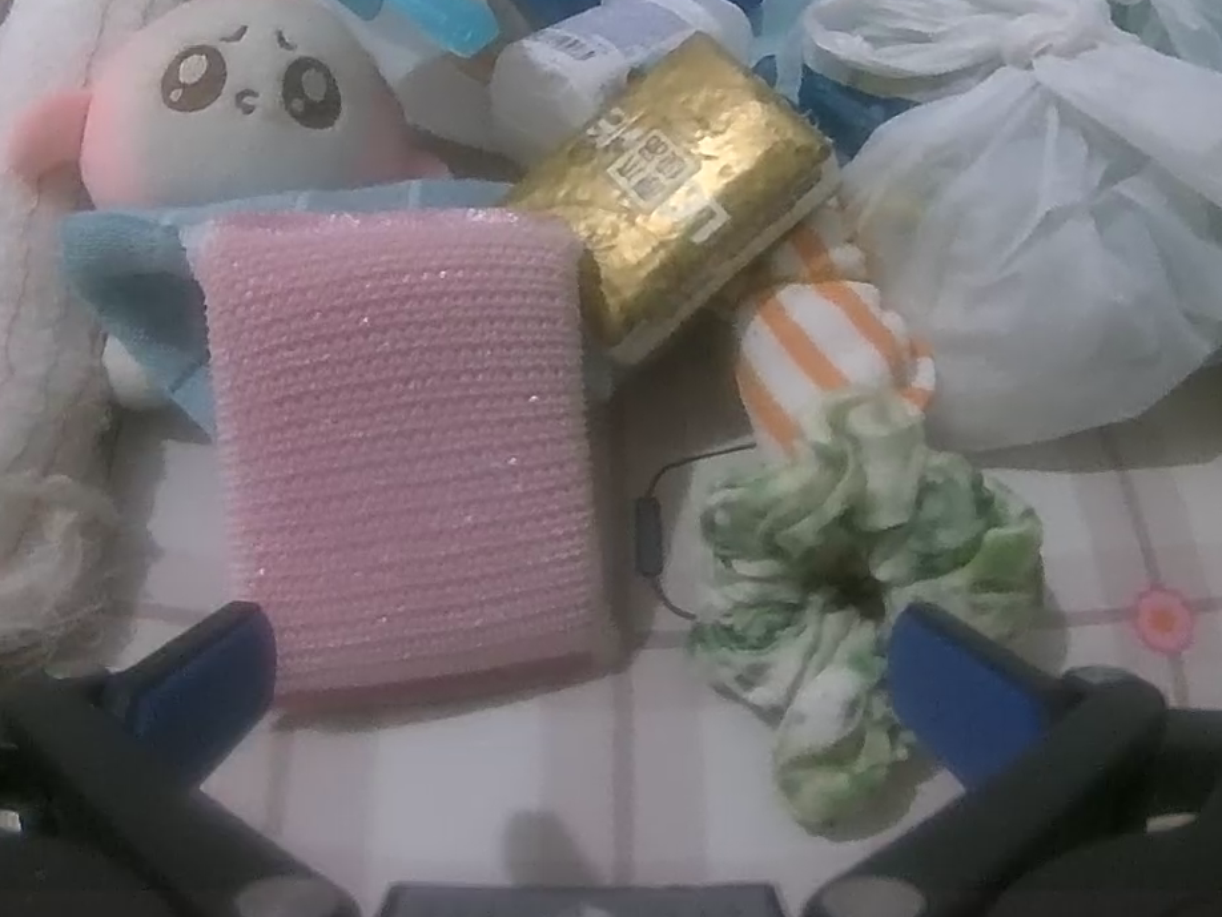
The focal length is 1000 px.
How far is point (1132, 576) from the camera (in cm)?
24.5
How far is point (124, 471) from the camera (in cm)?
25.4
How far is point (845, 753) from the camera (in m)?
0.200
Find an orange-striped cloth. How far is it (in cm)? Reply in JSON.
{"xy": [820, 326], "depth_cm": 24.2}
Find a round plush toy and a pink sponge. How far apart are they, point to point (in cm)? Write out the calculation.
Round plush toy: at (233, 107), depth ≈ 25.1 cm
Pink sponge: at (406, 445), depth ≈ 20.9 cm
Gap in the image plane ≈ 10.6 cm
Depth gap = 25.1 − 20.9 = 4.2 cm
Straight-line distance = √(gap in the image plane² + depth gap²) = √(10.6² + 4.2²) = 11.4 cm
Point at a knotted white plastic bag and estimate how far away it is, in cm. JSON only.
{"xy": [1090, 179], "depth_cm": 23.3}
